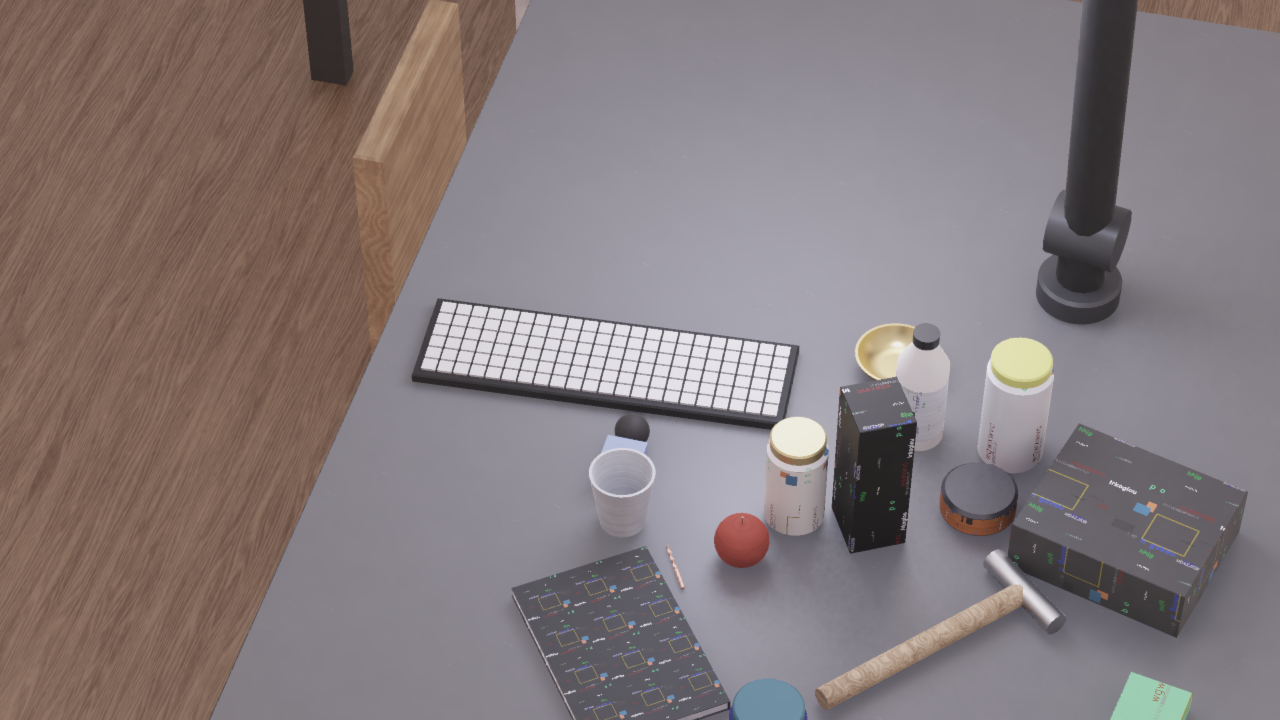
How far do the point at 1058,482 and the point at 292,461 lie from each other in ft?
5.04

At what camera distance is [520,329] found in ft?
11.12

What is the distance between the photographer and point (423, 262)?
3495 mm

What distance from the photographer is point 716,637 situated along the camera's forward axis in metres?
3.09

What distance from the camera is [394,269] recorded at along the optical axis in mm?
4254

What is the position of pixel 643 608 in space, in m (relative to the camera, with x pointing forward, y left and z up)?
(3.100, -0.004, -0.266)

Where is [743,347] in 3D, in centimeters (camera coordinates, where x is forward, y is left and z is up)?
(337.0, -12.0, 1.5)

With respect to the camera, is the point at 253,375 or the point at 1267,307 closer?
the point at 1267,307

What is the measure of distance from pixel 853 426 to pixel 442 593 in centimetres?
48.2

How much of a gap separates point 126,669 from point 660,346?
110.9cm

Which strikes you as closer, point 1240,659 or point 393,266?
point 1240,659

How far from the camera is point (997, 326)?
3418mm

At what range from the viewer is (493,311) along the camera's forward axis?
134.32 inches

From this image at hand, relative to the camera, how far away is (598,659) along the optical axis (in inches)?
120.14

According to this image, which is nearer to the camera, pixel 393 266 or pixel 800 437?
pixel 800 437

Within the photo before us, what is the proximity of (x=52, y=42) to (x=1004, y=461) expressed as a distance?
238.6 cm

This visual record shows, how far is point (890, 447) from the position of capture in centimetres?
306.1

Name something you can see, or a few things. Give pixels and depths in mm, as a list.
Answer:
- box (1127,529): 3105 mm
- ball (632,427): 3253 mm
